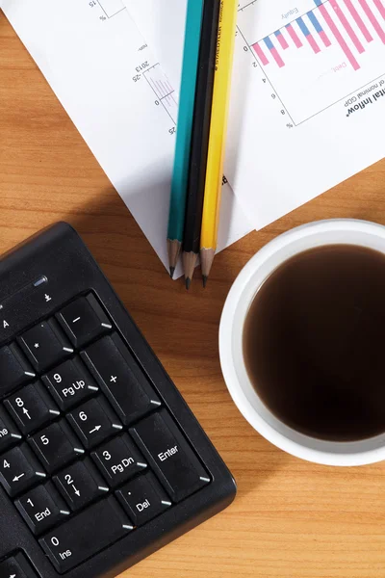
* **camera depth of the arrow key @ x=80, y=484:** 0.427 m
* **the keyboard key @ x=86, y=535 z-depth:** 0.428 m
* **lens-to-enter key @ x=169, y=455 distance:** 0.428 m
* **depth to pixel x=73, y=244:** 0.432 m
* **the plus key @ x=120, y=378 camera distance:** 0.428 m
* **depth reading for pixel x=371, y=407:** 0.455 m
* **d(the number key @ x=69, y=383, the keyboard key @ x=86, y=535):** 0.062 m
